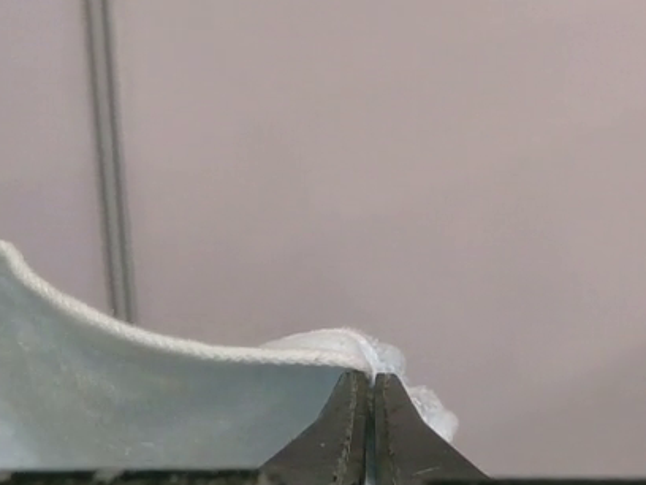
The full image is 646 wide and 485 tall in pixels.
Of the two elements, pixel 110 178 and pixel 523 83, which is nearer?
pixel 523 83

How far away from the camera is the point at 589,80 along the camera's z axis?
1.926 feet

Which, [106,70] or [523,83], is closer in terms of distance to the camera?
[523,83]

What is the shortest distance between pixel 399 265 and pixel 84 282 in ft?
1.662

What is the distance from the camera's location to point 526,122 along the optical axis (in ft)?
2.066

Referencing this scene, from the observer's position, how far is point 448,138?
678 mm

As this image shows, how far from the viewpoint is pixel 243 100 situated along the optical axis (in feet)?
2.647

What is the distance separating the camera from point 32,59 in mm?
829

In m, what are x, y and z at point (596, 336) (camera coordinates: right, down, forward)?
(0.300, 0.103, 0.651)

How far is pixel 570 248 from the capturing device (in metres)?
0.640

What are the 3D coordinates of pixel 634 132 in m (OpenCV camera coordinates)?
(0.296, -0.105, 0.577)

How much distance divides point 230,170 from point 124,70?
207mm

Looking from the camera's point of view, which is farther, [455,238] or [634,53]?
[455,238]

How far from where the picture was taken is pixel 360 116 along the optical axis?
28.61 inches

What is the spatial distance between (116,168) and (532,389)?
26.37 inches

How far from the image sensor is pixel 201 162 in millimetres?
875

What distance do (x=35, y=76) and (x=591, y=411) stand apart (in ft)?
2.632
